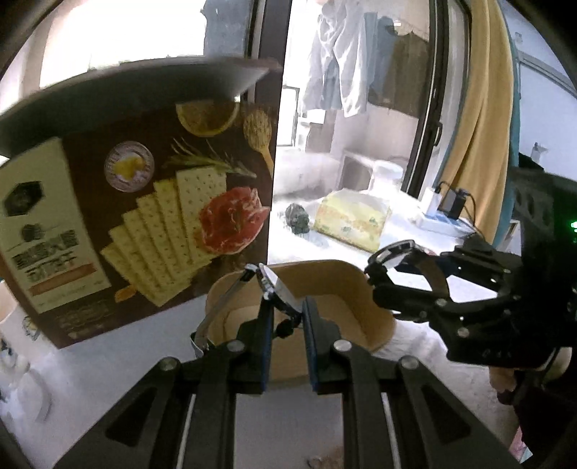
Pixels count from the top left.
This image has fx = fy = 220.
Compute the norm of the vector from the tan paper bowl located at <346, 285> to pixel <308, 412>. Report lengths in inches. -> 5.8 inches
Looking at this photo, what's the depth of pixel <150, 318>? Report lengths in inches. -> 8.4 inches
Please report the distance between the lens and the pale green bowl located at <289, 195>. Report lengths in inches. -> I'd need a view that shows the pale green bowl, and this one doesn't.
